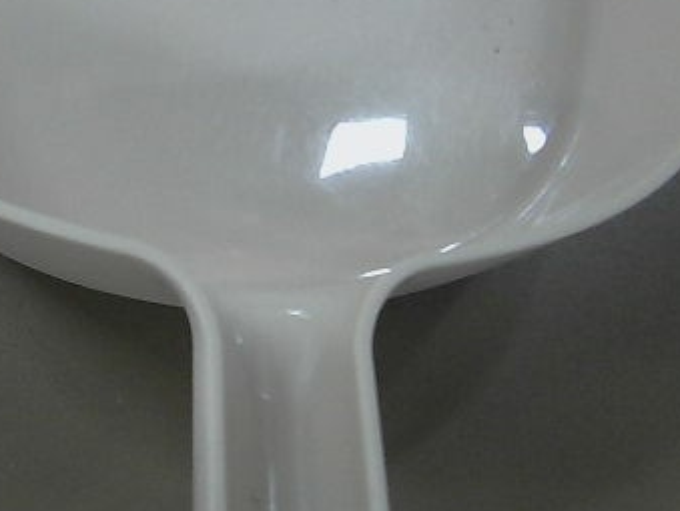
what depth is point (502,383) at
(in centimeters) Round it. 25 cm.
Taking 10 cm as the threshold, is point (81,165) beyond it from the camera? Write 1 for yes and 0 for no. 1
Could you check if the pan seen at (227,41) is closer to the camera than 10 cm? Write 1 for yes and 0 for no. 0
camera to point (584,211) distance pls
(in centimeters) Round it. 19 cm.
please estimate depth for point (139,189)
(in centimeters) Round it. 23 cm.
60 cm — is point (486,197) closer than that to the camera? Write 1 for yes and 0 for no. 1
Can you measure point (356,239) to the pan seen at (227,41), in centimeters? Round it. 7 cm.
How far off is point (179,461) from whoever took this picture, in centimeters? Round it. 22 cm.
